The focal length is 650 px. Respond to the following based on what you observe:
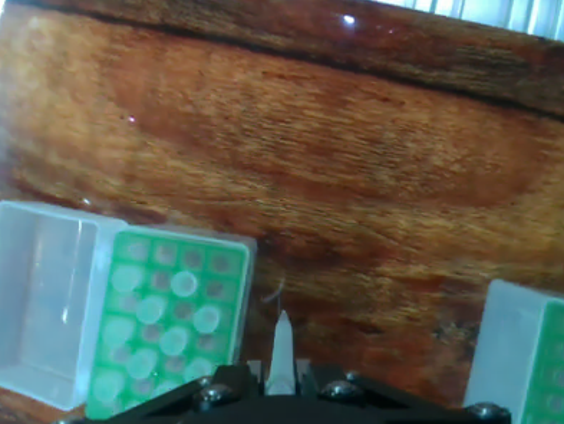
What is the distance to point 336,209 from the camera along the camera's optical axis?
1.728 ft

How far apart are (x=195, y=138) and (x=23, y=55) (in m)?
0.155

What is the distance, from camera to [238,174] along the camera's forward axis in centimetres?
53.1

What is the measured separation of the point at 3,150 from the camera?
538 millimetres

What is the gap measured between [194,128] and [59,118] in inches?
4.37

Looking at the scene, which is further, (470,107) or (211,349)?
(470,107)

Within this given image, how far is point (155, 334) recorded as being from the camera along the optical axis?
409mm

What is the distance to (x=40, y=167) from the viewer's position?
21.23 inches

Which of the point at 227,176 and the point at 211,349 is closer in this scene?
the point at 211,349

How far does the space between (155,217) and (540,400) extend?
0.318 m

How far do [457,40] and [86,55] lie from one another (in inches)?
11.99

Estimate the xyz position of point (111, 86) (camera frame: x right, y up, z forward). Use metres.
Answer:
(-0.141, 0.103, 0.535)

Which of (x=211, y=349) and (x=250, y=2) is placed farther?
(x=250, y=2)

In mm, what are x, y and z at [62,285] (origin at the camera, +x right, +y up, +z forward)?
(-183, -61, 546)

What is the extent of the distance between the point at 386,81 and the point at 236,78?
124mm

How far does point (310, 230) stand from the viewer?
52.8cm

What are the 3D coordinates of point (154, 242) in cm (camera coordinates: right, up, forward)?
(-8.0, -1.9, 40.7)

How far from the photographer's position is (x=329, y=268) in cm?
52.9

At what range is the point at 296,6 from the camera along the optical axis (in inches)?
20.96

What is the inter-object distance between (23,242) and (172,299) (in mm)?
195

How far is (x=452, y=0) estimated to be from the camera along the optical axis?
53.3 cm
